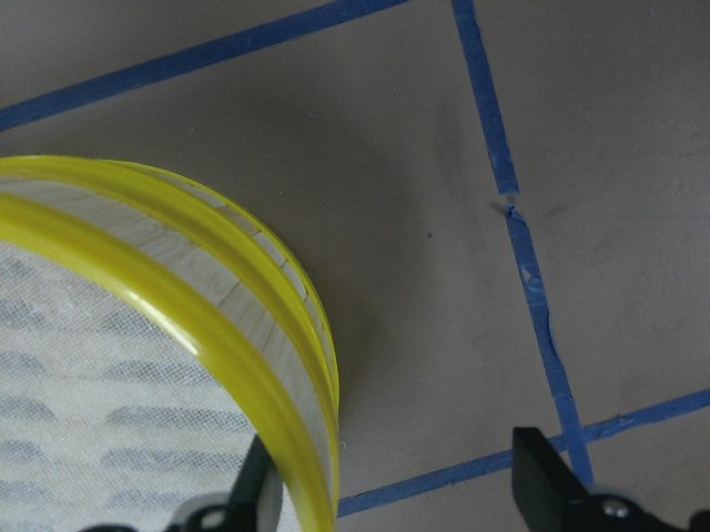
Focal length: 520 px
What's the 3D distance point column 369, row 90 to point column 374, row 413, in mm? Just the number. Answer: 162
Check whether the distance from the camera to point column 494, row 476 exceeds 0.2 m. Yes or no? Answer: Yes.
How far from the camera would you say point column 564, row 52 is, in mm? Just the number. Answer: 241
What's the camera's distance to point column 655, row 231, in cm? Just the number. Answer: 25.5
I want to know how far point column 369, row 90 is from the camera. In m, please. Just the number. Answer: 0.243
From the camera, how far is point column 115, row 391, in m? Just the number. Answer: 0.207
